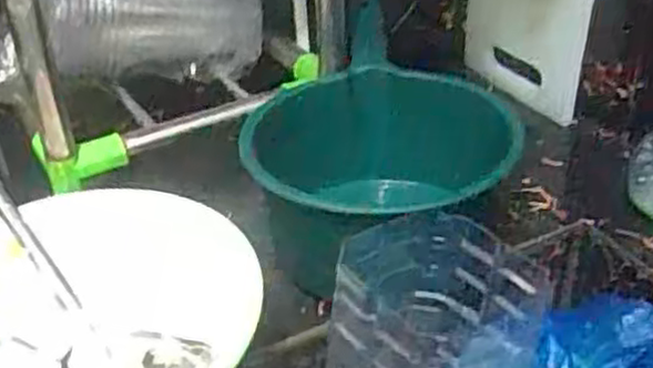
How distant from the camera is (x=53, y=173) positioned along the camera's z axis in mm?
550

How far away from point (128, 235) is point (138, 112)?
0.15 metres

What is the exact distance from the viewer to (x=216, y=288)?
0.49 meters

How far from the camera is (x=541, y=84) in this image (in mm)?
751

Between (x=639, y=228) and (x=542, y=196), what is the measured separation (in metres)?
0.07

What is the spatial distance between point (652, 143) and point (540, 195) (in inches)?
3.53

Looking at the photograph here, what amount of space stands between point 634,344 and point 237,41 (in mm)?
371

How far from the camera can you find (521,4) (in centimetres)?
76.6

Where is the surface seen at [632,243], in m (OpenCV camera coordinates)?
(0.221, 0.043, 0.596)

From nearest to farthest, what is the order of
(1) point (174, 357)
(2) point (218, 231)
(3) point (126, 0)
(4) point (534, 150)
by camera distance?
1. (1) point (174, 357)
2. (2) point (218, 231)
3. (3) point (126, 0)
4. (4) point (534, 150)

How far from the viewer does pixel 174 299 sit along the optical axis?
49.8 centimetres

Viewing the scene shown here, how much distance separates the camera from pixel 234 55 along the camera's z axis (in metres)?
0.66

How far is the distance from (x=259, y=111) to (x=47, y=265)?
0.19m

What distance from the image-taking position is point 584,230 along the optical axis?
0.61 metres

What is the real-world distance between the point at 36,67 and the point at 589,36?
1.506 feet

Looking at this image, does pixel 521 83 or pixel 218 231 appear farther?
pixel 521 83

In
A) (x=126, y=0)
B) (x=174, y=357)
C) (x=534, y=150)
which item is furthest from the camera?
(x=534, y=150)

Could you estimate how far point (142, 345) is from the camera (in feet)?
1.58

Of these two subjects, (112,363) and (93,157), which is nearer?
(112,363)

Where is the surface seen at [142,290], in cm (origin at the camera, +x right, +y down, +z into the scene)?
(-11.6, 6.8, 50.5)

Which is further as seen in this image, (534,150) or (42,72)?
(534,150)

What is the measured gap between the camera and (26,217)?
1.750 ft

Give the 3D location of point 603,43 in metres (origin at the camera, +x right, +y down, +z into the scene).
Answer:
(0.234, -0.118, 0.702)
